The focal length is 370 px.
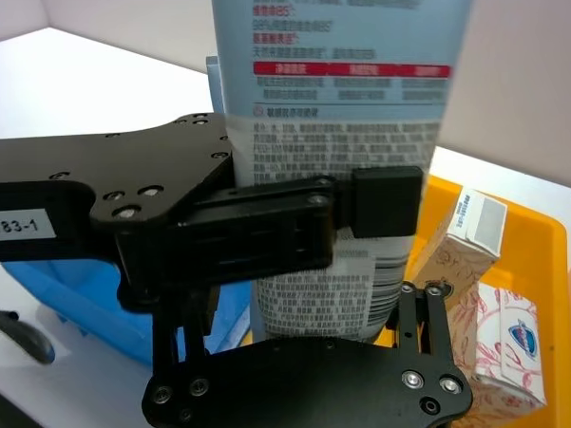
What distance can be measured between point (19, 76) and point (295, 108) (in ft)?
2.275

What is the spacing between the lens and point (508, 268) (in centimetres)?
34.1

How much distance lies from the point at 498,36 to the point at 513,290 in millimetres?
261

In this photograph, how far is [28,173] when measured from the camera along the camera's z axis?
0.286 feet

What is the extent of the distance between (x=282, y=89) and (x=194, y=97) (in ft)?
1.797

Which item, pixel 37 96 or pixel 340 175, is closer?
pixel 340 175

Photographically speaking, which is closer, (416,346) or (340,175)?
(340,175)

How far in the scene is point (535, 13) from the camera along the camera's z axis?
1.189 ft

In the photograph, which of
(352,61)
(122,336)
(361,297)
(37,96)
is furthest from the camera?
(37,96)

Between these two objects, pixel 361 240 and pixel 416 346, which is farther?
pixel 416 346

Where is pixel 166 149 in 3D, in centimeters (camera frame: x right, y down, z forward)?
(-3.1, -1.7, 9.7)

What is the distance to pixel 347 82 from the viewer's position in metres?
0.071

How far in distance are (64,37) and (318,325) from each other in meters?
0.798

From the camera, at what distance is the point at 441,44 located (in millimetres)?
68

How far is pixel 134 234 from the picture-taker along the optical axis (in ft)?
0.228

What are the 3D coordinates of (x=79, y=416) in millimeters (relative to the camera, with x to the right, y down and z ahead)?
(-139, 136, 246)

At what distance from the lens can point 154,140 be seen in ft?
0.340

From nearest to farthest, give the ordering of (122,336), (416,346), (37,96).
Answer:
(416,346) < (122,336) < (37,96)

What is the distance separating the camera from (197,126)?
11.2 centimetres

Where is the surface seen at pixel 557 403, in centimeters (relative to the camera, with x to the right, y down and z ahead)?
(15.1, 10.6, 20.6)

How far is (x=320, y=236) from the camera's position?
0.246ft

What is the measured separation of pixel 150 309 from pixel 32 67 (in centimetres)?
70.1
